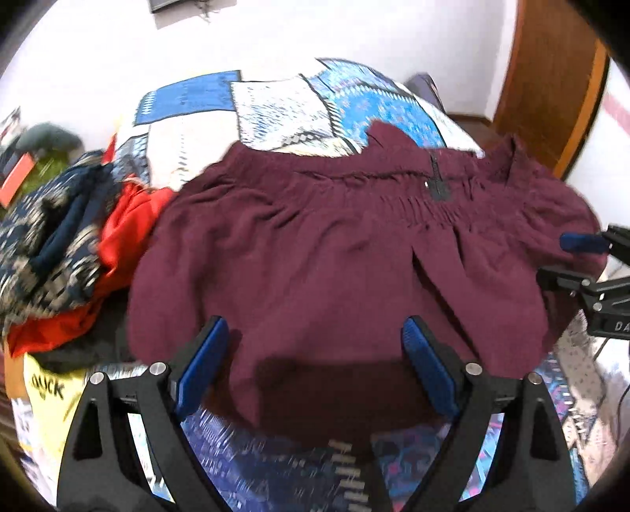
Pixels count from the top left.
Prompt: is the flattened maroon gathered-waist cloth garment at (354, 253) closer than 8 cm to the camera
(yes/no)
Response: no

Prompt: Is the point at (390, 133) more distant from the camera than 30 cm? (yes/no)
Response: no

Prompt: the depth at the bedspread at (283, 105), in cm?
Response: 40.4 cm

Prompt: Is the point at (193, 196) nearer to the camera than the point at (432, 296), or the other way round?
Response: the point at (432, 296)

Prompt: Give the 3D distance separating the flattened maroon gathered-waist cloth garment at (354, 253) and the bedspread at (283, 105). Use cm.
Response: 39.4 cm

